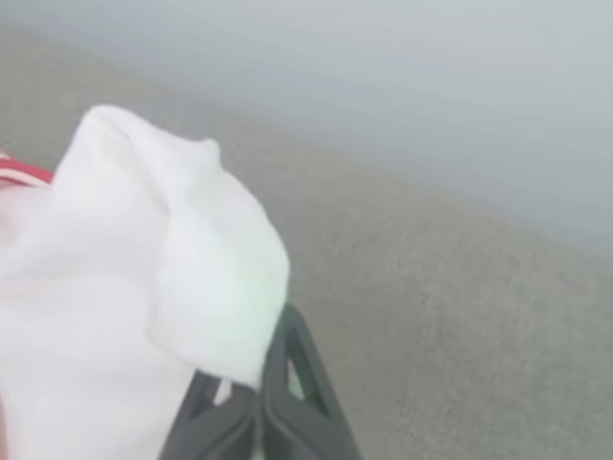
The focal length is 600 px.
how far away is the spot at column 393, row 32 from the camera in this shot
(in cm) 40.7
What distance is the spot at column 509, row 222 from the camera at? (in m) 0.347
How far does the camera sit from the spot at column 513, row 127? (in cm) 44.5
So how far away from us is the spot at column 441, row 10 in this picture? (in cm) 38.1
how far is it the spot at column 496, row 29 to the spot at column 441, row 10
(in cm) 3.6
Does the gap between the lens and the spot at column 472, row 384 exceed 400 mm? no
